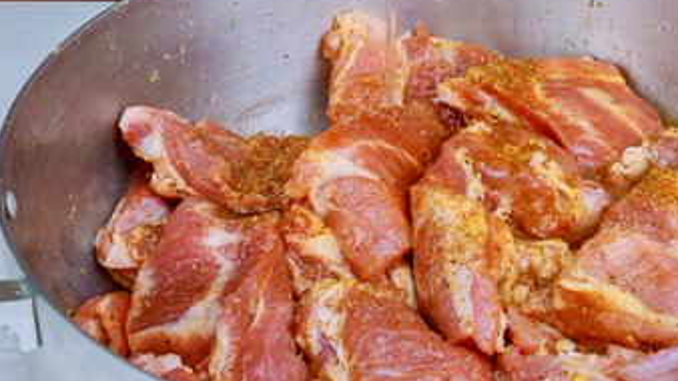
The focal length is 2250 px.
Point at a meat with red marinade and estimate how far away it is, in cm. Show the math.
Position in the image: (558, 105)
Opposite edges: (444, 83), (660, 127)
Size in pixels = √((660 − 444)² + (127 − 83)²) = 220 px
Actual size ≈ 9.8 cm
Distance from the camera = focal length × actual size ÷ size in pixels = 2250 × 9.8 ÷ 220 = 100.2 cm
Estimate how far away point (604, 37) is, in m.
1.027
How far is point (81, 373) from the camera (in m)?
0.760
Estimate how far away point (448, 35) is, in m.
1.047
